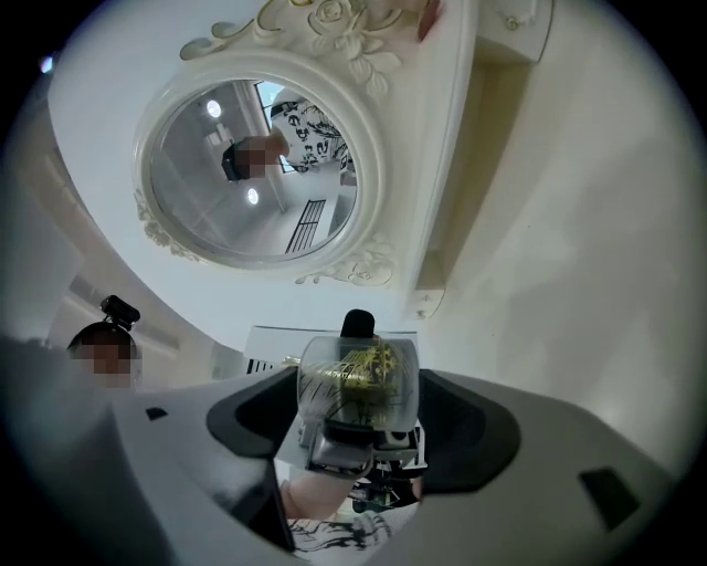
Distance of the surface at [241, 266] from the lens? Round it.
48 cm
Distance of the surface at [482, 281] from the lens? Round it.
23 cm
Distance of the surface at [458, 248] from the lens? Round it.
29 cm
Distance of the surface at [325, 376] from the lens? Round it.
9 cm
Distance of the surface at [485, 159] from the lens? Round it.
17 cm
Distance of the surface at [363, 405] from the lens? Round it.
8 cm
